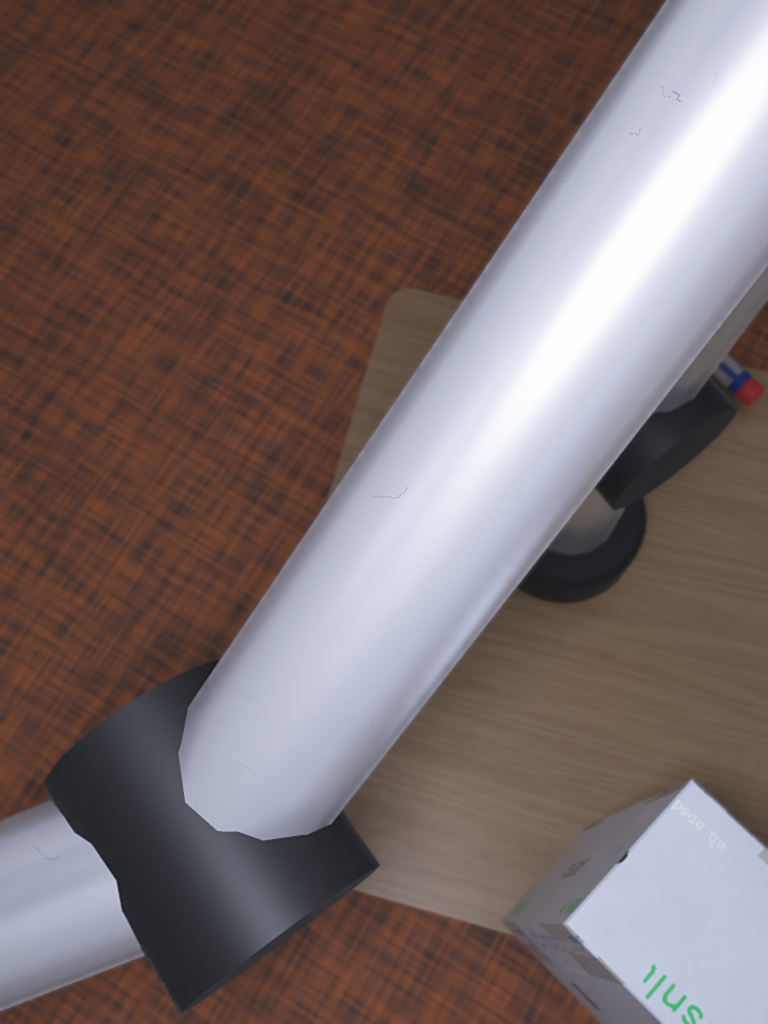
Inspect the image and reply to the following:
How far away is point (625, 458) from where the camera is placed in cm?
42.0

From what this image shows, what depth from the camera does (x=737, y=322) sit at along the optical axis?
0.366 m

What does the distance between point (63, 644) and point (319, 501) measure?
15.0 cm

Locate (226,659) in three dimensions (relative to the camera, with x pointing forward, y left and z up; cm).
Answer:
(27.2, 3.7, -3.5)

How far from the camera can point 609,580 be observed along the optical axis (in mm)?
568

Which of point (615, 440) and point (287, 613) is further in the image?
point (287, 613)

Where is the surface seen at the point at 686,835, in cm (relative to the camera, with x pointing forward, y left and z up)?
(35.8, -9.3, -10.0)

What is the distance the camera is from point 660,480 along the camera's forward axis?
458 millimetres

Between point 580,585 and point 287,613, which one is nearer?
point 287,613

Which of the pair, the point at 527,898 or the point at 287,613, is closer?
the point at 287,613

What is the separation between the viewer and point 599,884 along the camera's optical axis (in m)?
0.354

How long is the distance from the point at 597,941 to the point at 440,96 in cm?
52.0

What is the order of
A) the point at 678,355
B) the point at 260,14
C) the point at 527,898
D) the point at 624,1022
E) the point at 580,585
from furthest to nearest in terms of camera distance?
1. the point at 260,14
2. the point at 580,585
3. the point at 527,898
4. the point at 624,1022
5. the point at 678,355

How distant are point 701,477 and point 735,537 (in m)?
0.037

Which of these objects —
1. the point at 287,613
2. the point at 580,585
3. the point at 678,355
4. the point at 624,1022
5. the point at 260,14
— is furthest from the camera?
the point at 260,14

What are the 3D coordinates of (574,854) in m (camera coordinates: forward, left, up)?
(0.496, -0.081, -0.146)

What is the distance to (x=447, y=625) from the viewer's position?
9.72 inches

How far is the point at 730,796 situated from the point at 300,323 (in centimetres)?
33.7

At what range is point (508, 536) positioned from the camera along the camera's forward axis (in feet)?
0.777

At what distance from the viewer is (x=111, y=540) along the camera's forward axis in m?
0.609

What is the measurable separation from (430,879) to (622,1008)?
0.535ft

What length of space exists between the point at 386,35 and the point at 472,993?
1.801 feet

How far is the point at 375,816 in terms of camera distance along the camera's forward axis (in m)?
0.561
